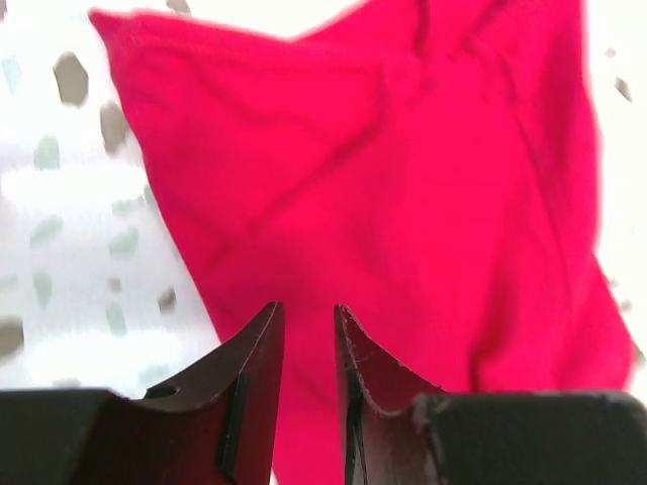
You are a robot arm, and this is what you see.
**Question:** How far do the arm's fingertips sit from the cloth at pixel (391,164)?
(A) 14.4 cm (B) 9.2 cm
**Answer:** B

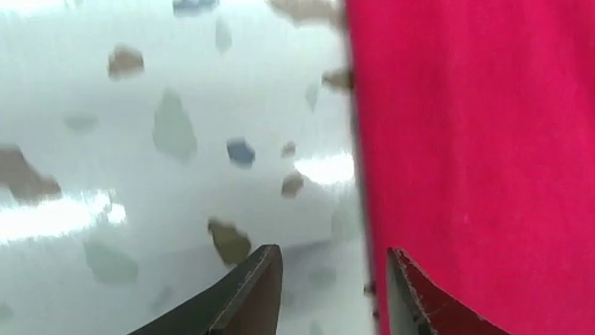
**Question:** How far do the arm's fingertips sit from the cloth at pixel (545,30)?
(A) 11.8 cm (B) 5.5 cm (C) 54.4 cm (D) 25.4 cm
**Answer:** A

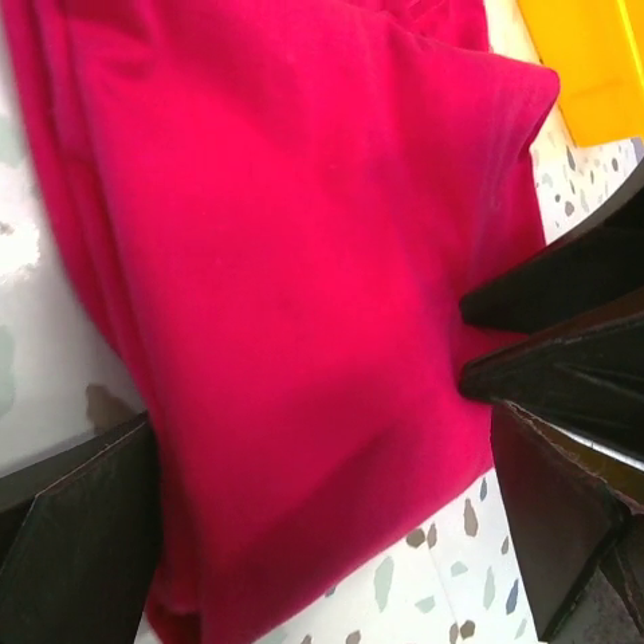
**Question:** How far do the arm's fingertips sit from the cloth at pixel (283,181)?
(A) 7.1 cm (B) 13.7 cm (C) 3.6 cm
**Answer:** A

